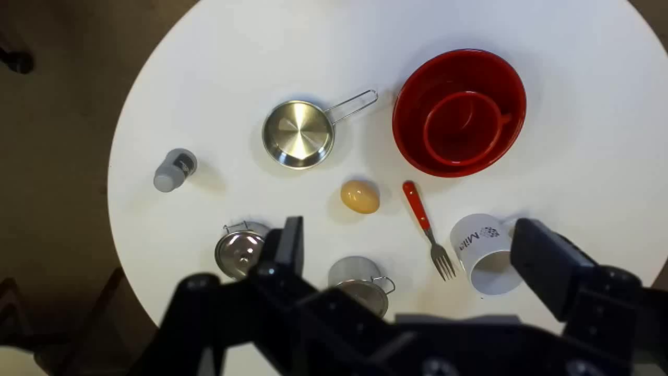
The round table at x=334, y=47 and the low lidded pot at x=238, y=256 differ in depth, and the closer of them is the round table.
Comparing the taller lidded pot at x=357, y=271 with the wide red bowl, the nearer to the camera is the wide red bowl.
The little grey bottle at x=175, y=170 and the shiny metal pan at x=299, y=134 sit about 179 mm from each other.
